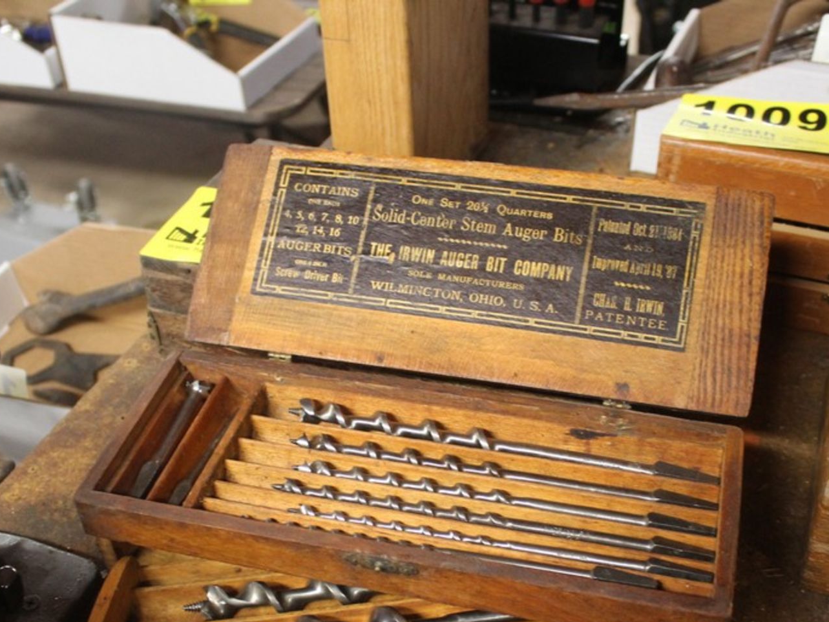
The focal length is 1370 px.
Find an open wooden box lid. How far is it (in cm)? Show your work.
Location: (491, 275)
Opposite edges: (208, 245), (758, 304)
Apparent size = sqrt((758 - 208)**2 + (304 - 245)**2) = 553 px
True size ~ 24.9 cm
Depth = focal length * true size / apparent size = 1370 * 24.9 / 553 = 61.7 cm
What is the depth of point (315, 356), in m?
0.626
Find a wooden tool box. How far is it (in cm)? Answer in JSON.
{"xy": [431, 462], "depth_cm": 61.1}
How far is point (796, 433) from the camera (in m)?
0.658
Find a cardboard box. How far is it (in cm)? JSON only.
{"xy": [4, 328], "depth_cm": 90.3}
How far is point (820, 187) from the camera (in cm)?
65.5
